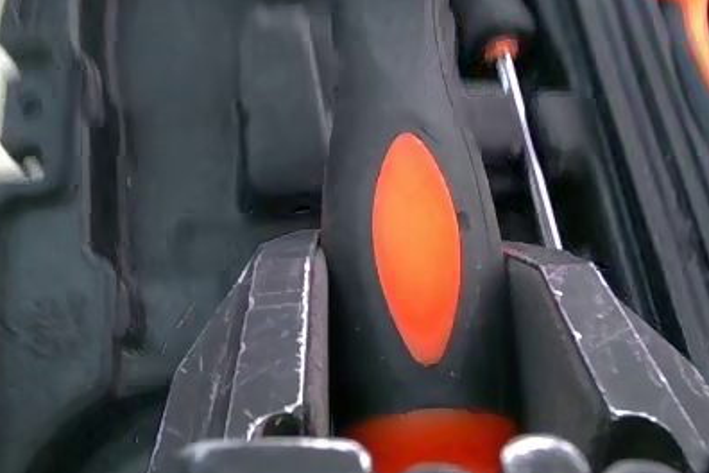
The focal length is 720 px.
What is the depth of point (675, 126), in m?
0.165
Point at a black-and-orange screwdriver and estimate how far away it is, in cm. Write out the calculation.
Position in the image: (401, 212)
Edges: (329, 156), (474, 147)
Span in the image = sqrt((474 - 329)**2 + (156 - 147)**2) = 145 px
Actual span ~ 1.9 cm
Depth = focal length * actual span / span in the image = 720 * 1.9 / 145 = 9.4 cm
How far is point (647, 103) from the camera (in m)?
0.169
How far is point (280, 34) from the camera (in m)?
0.173
